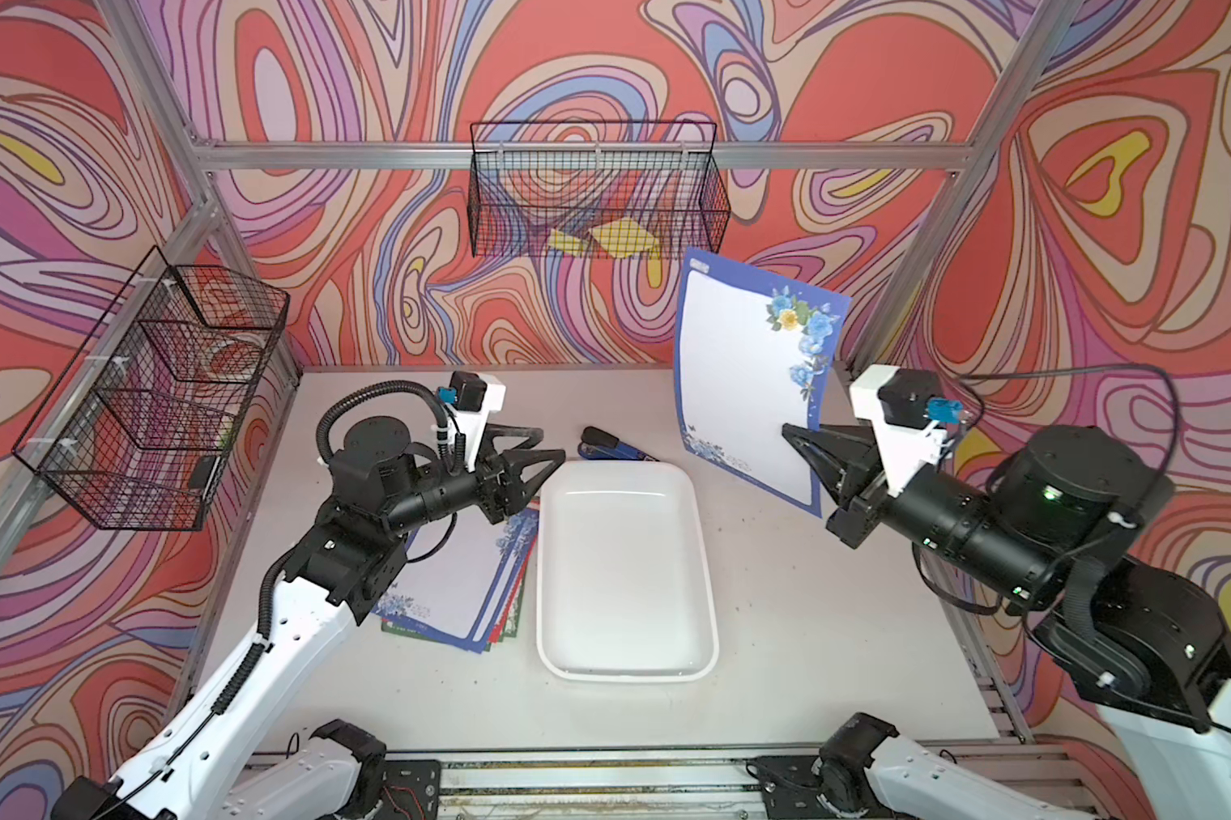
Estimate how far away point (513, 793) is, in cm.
76.2
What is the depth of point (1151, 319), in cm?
65.5
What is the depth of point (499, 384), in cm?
57.2
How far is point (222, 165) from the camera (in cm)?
92.0
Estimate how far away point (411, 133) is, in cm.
90.9
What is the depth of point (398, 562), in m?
0.545
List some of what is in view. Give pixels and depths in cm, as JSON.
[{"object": "yellow sticky note small", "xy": [573, 247], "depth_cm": 85.1}, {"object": "yellow sticky note large", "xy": [623, 238], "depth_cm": 92.5}]
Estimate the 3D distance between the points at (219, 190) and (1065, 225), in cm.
122.1
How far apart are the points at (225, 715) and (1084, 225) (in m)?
1.060
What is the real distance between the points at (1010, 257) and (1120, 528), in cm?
70.2
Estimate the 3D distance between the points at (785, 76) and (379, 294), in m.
0.765
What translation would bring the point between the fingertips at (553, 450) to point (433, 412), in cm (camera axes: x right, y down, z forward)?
-11.0, -3.9, -10.7
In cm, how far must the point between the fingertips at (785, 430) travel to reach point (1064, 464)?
20.1
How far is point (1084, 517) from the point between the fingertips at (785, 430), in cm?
21.3
